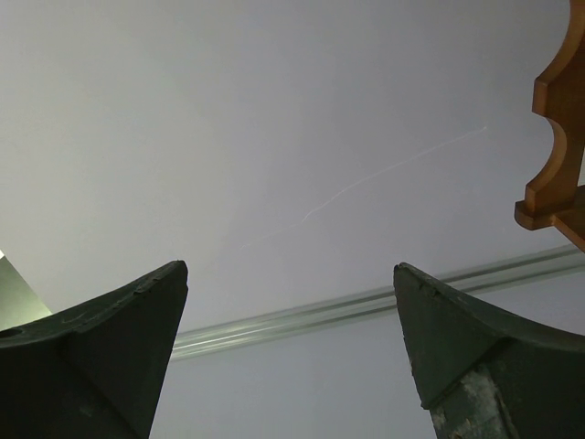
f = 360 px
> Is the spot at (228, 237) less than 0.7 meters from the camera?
yes
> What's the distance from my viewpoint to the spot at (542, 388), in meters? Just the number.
0.061
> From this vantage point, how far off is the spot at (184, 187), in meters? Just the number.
0.466
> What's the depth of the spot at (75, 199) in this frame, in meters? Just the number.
0.474
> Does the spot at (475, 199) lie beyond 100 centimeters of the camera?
no
